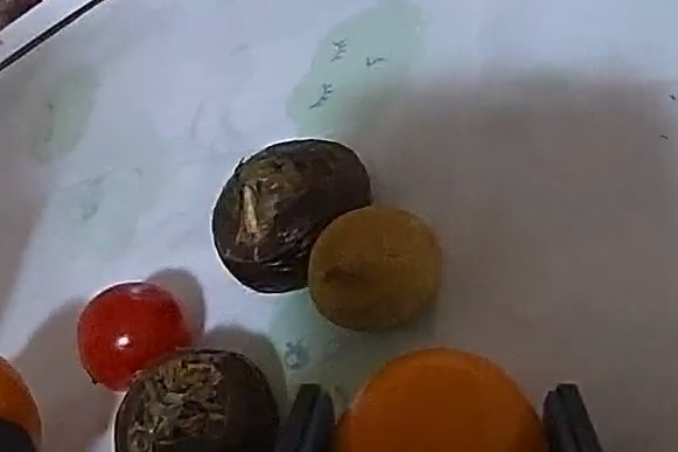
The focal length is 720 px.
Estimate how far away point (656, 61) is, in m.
0.176
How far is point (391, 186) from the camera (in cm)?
18.4
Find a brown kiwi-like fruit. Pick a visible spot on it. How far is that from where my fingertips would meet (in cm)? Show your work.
Where the fingertips would meet: pixel (438, 426), depth ≈ 12.9 cm
Brown kiwi-like fruit: pixel (287, 192), depth ≈ 16.4 cm
Ahead = object depth − fingertip depth = 16.4 − 12.9 = 3.5 cm
Right of the fingertips ≈ -3.5 cm
Down from the fingertips ≈ -4.5 cm
Straight-line distance = √(ahead² + right² + down²) = √(3.5² + (-3.5)² + (-4.5)²) = 6.7 cm
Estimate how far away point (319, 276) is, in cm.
14.9
